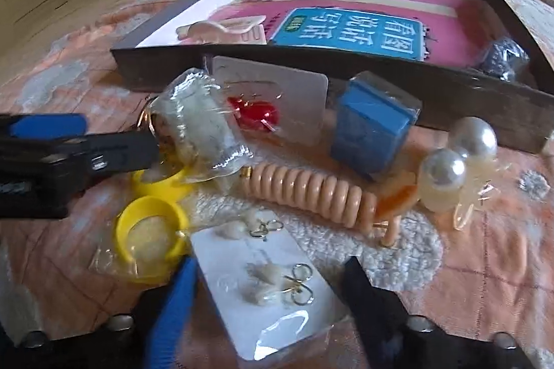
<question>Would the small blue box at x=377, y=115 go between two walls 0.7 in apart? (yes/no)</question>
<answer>no</answer>
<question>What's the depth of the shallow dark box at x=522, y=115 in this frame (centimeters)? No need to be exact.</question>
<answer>About 11 cm.</answer>
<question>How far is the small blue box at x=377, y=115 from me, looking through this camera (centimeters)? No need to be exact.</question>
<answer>Close to 11 cm.</answer>
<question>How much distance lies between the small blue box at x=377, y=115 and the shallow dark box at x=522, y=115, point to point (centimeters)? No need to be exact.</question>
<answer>Around 9 cm.</answer>
